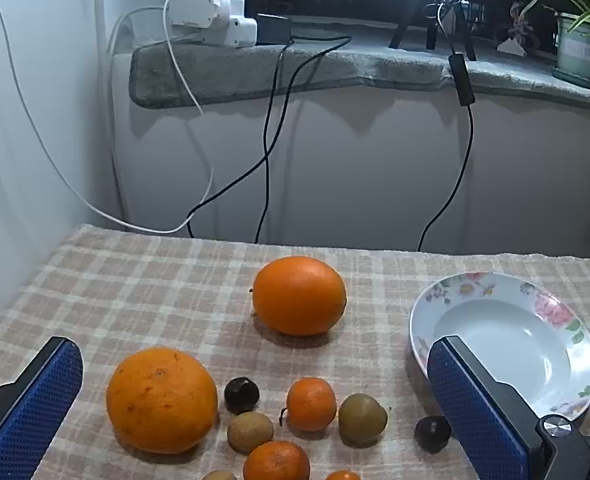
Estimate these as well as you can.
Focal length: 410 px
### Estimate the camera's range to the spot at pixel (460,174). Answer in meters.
Around 0.559 m

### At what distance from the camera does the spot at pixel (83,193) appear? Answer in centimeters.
Around 49.0 cm

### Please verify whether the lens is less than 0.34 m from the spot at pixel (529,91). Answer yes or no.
No

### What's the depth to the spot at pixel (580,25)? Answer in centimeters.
Around 47.6 cm

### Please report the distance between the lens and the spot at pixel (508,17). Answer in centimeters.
Around 102.0 cm

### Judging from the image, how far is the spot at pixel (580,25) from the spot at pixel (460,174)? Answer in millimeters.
Around 343 mm

